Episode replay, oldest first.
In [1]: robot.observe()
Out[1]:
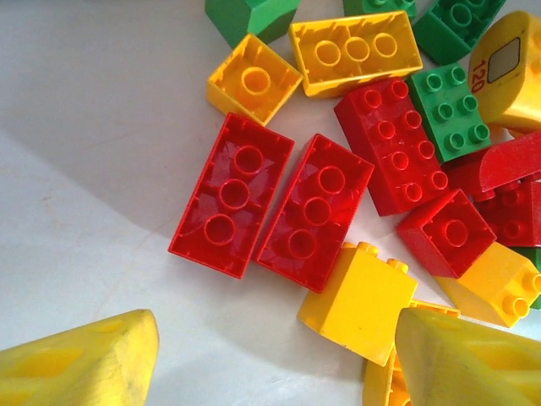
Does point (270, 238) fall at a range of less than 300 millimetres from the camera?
yes
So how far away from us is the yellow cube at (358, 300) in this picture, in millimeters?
135 millimetres
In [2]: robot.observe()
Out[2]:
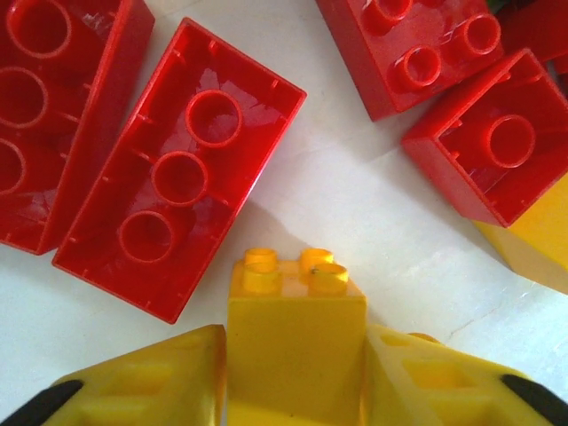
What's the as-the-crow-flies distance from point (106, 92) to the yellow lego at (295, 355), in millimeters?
74 millimetres
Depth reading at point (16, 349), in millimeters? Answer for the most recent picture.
104 millimetres
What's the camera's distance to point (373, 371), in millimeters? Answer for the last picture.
74 millimetres
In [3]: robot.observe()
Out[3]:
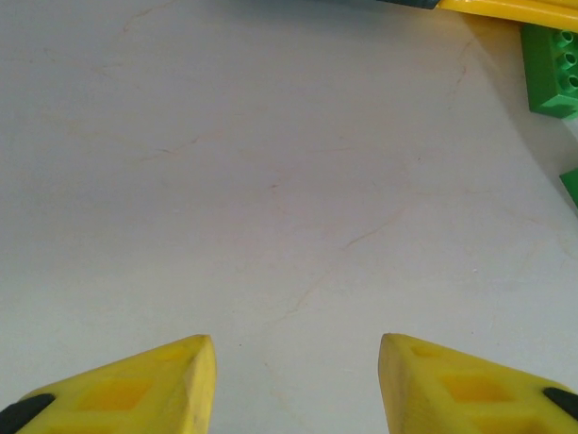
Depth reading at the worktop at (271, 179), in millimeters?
177 millimetres
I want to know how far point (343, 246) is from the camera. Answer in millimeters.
177 millimetres
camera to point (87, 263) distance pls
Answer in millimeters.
149 millimetres
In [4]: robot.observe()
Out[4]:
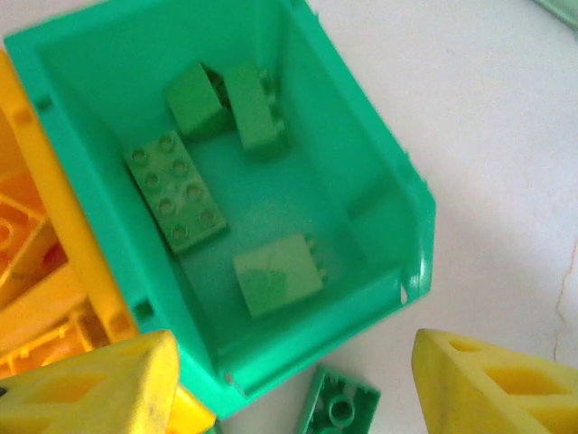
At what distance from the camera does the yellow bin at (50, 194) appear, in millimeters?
131 millimetres
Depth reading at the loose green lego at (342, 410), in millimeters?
177 millimetres
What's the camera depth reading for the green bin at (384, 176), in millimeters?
150 millimetres
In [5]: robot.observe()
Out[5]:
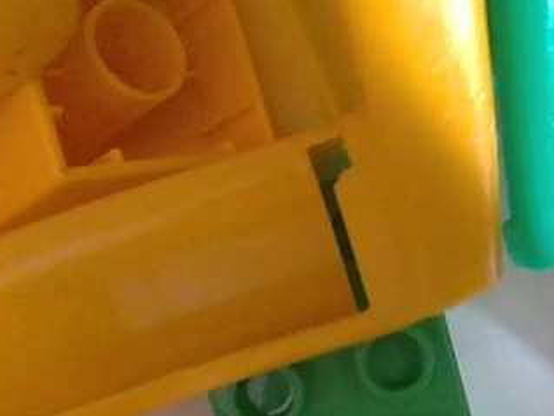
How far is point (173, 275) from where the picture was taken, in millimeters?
64 millimetres
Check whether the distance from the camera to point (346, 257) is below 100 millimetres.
yes
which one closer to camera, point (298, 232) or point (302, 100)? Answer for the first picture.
point (298, 232)
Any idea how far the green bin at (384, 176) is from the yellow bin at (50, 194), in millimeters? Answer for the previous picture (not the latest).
131 millimetres
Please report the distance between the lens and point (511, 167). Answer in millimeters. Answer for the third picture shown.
214 millimetres
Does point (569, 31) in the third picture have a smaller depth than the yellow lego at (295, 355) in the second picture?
no
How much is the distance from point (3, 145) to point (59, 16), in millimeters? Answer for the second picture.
31 millimetres
